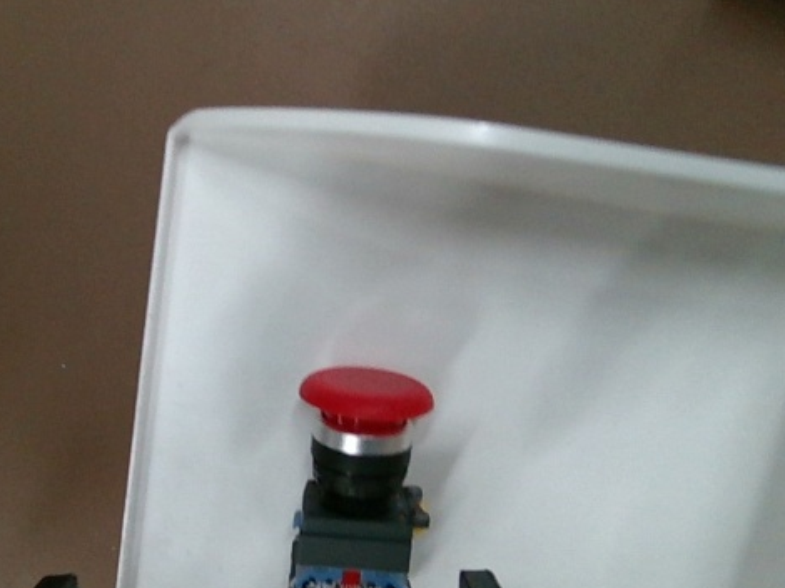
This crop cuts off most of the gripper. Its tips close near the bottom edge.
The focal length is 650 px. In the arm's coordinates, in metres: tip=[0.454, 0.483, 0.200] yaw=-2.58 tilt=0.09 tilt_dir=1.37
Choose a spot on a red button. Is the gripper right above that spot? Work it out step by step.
Red button: at (359, 505)
Spot straight below the gripper: (293, 476)
Offset right in the image ≈ 0.023 m
Offset up in the image ≈ -0.003 m
Image right, in the arm's axes = (cos(yaw), sin(yaw)) = (cos(-2.58), sin(-2.58)) = (-0.846, -0.533)
Image up, in the arm's axes = (-sin(yaw), cos(yaw)) = (0.533, -0.846)
Move = offset right × image right + offset up × image up = 0.023 × (-0.846, -0.533) + (-0.003) × (0.533, -0.846) = (-0.021, -0.010) m
Target = tip + move = (0.454, 0.483) + (-0.021, -0.010) = (0.433, 0.473) m
Distance to move = √((-0.021)² + (-0.010)²) = 0.023 m
Lined up (within 0.02 m)? 0.023 ≥ 0.02, so no
